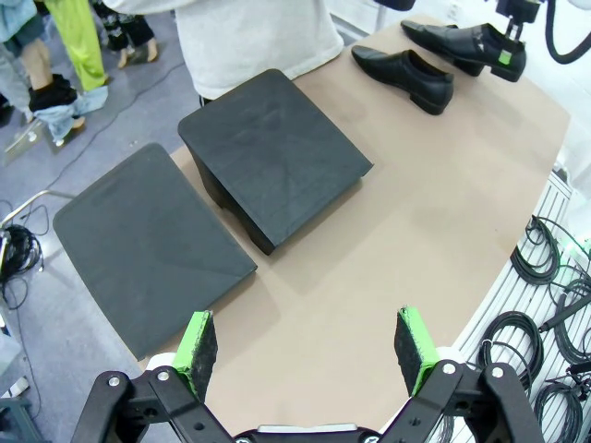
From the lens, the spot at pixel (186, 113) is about 72.7 inches away.
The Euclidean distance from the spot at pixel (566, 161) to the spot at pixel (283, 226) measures 81.4 inches.
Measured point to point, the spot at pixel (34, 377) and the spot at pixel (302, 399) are 61.0 inches apart.
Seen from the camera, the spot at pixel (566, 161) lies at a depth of 61.7 inches.
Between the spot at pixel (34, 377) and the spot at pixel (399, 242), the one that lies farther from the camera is the spot at pixel (34, 377).
